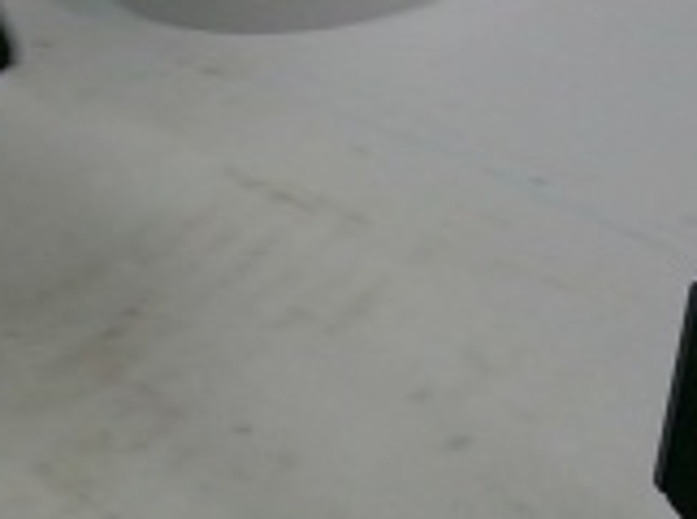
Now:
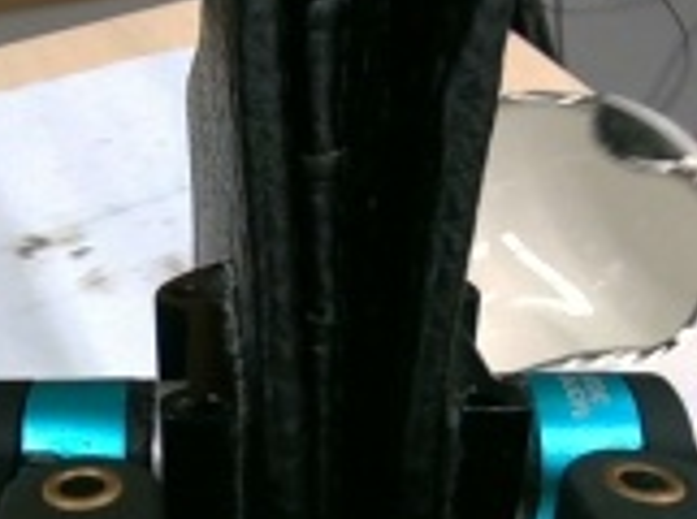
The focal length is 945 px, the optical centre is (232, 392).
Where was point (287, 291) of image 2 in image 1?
moved
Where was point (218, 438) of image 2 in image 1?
on the gripper
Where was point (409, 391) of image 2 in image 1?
moved
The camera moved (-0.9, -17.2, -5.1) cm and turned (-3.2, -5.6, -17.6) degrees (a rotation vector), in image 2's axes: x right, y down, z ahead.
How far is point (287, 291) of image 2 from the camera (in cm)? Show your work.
Same point in image 1: it moved, so can't triangulate
Estimated depth ≈ 7.7 cm
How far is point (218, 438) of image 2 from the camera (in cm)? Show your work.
Same point in image 1: it moves with the camera, so can't triangulate
Estimated depth ≈ 8.7 cm
